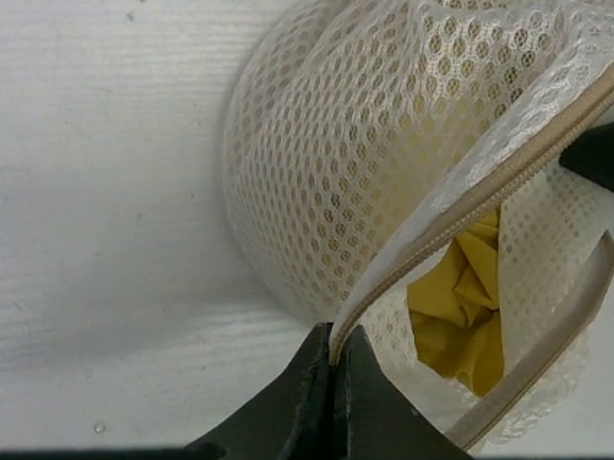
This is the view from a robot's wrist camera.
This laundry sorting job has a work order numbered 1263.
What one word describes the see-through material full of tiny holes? Mesh
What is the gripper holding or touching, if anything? The gripper is at the beige-trimmed edge of the bag's opening and appears to be gripping it.
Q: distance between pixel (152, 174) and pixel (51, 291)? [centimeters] 5.2
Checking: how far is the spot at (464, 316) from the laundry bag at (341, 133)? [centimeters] 11.6
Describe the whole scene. A white mesh bag with a beige zipper lies open on a pale surface. A piece of yellow fabric is visible inside it. Black gripper fingers reach in from the bottom and meet the edge of the opening.
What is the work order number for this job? Work order 1263
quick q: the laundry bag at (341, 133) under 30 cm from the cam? Yes.
